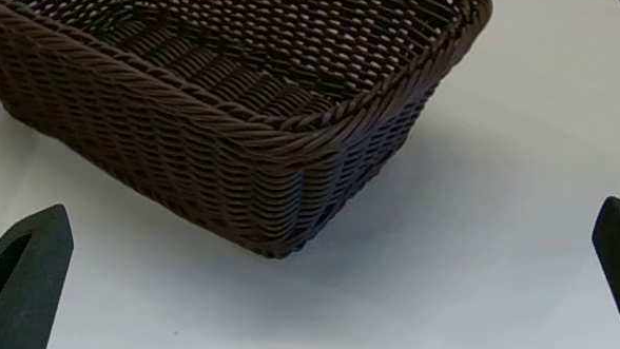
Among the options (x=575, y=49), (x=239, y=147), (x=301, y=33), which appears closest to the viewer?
(x=239, y=147)

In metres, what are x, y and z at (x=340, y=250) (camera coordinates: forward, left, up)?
(0.365, -0.016, -0.041)

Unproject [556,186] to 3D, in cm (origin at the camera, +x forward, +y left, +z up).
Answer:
(42.0, -14.7, -0.8)

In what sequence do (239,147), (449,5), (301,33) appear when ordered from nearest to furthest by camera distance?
(239,147) → (449,5) → (301,33)

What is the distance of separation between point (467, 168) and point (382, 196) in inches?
2.48

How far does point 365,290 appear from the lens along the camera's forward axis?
1.124ft

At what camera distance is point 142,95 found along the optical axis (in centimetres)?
31.2

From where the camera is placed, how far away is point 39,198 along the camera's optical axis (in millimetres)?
381

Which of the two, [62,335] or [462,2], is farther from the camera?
[462,2]

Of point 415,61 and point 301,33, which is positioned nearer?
point 415,61

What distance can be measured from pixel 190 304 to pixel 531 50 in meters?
0.357

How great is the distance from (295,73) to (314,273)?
17.4cm

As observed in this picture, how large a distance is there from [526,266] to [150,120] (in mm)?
208

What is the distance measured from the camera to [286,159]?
287 millimetres

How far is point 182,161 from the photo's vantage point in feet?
1.106

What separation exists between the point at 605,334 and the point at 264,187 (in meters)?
0.180

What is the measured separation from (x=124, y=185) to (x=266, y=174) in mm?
126

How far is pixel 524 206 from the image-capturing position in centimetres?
40.3

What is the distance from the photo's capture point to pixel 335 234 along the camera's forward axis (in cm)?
37.4

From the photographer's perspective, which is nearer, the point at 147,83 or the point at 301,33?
the point at 147,83

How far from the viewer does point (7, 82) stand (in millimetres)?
407

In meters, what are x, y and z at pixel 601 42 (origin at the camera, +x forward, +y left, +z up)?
(0.567, -0.229, 0.102)

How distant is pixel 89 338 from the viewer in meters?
0.307
